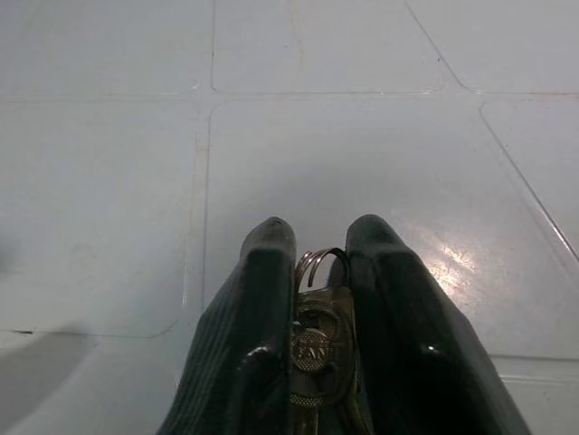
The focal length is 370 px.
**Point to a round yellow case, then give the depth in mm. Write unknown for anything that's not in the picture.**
unknown

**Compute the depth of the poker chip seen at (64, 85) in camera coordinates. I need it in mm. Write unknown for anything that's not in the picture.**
unknown

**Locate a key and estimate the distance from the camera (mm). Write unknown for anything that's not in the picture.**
(312, 348), 81mm

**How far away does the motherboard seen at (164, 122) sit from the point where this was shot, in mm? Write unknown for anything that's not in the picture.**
unknown

